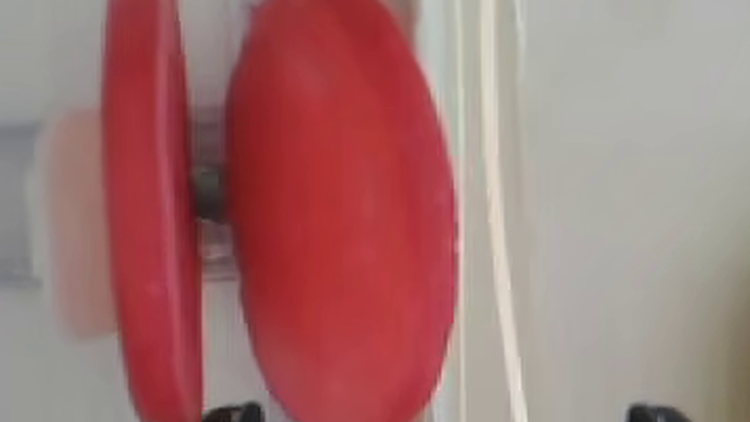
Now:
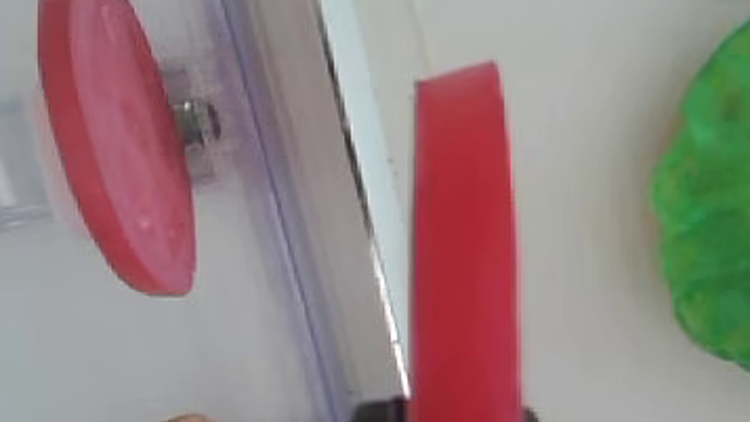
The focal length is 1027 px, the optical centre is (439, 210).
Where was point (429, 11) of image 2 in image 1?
[531, 105]
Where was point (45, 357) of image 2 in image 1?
out of view
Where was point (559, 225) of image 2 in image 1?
[635, 386]
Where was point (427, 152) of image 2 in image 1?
moved
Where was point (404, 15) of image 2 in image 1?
[500, 105]
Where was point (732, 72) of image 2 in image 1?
out of view
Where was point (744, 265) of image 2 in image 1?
out of view
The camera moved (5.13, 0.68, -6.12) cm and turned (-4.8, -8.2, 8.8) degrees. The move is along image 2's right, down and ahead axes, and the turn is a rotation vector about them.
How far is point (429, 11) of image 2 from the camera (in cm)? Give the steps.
In image 1: (531, 105)
Lens distortion: small
With the camera's turn undone = (531, 105) rotated by (4.8, 8.2, -8.8) degrees = (659, -11)
Shift in x = 659 - 429 = 230 px
Pixels from centre = 659 - 439 = 220 px
Depth = (focal length · move right - pixels from centre · move ahead) / shift = (1027 · 5.13 - 220 · (-6.12)) / 230 = (5268.51 - (-1346.4)) / 230 = 6614.91 / 230 = 28.8 cm
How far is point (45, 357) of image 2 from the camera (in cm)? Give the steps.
In image 1: out of view, so can't triangulate
Depth ≈ 30.1 cm
